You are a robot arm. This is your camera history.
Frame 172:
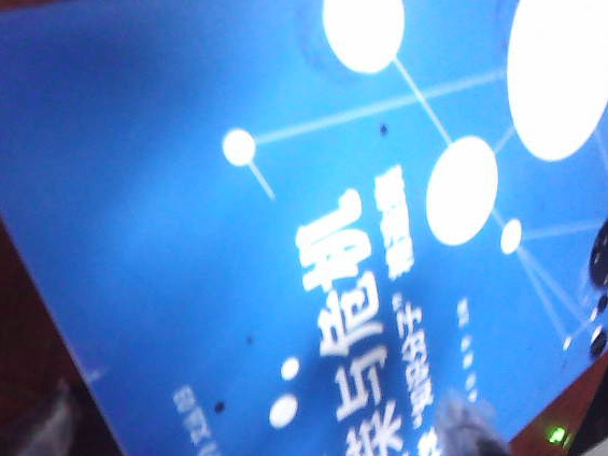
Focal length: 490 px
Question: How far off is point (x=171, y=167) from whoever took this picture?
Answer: About 8 centimetres.

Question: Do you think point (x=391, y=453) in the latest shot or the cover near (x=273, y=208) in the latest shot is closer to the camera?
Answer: The cover near (x=273, y=208) in the latest shot.

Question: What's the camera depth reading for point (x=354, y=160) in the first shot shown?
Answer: About 10 centimetres.

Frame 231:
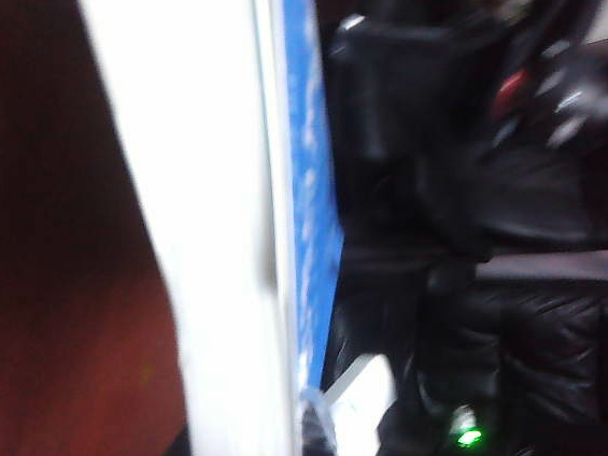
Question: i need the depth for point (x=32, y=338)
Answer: About 23 centimetres.

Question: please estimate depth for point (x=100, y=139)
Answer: About 26 centimetres.

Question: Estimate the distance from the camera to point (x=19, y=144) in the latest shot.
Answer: About 23 centimetres.

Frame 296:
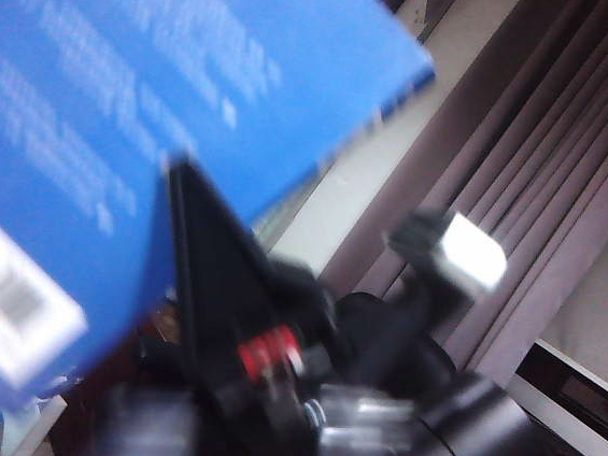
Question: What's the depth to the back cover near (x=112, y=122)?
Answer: About 19 centimetres.

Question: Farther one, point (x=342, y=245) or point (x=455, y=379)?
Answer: Point (x=342, y=245).

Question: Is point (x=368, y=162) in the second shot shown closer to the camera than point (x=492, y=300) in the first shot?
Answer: No.

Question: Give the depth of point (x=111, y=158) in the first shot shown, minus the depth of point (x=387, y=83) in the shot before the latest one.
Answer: -18 centimetres.

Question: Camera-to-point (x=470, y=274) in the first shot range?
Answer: About 13 centimetres.

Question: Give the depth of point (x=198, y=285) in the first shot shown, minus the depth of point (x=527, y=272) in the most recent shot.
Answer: -124 centimetres.

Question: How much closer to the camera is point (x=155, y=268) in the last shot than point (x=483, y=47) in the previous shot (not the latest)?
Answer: 4 centimetres.

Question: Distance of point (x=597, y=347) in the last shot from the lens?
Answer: About 123 centimetres.

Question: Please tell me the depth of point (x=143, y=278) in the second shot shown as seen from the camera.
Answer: About 28 centimetres.

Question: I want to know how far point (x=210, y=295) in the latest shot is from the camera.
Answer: About 18 centimetres.

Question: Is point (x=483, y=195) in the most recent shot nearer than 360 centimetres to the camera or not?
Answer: Yes.

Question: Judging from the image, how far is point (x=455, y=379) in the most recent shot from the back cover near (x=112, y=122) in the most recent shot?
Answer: About 20 centimetres.

